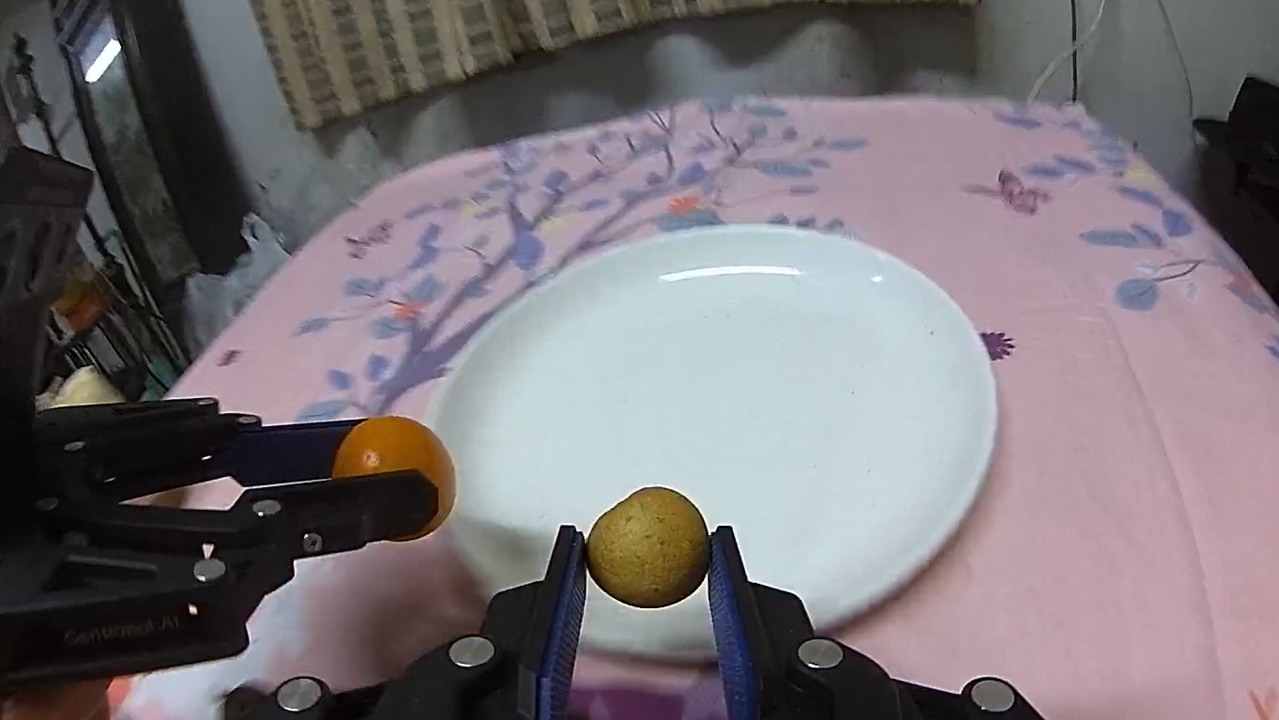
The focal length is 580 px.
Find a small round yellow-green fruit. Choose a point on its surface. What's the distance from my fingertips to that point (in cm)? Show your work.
Where the fingertips would meet: at (652, 557), depth ≈ 12.9 cm
Small round yellow-green fruit: at (646, 548), depth ≈ 11.1 cm
Forward = object depth - fingertip depth = 11.1 - 12.9 = -1.8 cm
Right of the fingertips ≈ -0.2 cm
Down from the fingertips ≈ -0.7 cm
Straight-line distance = √(forward² + right² + down²) = √((-1.8)² + (-0.2)² + (-0.7)²) = 1.9 cm
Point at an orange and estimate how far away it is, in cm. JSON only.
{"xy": [386, 442], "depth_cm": 15.1}
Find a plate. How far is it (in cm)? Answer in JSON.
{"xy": [792, 379], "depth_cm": 27.1}
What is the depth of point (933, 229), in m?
0.34
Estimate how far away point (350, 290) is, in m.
0.48
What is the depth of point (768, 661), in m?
0.07
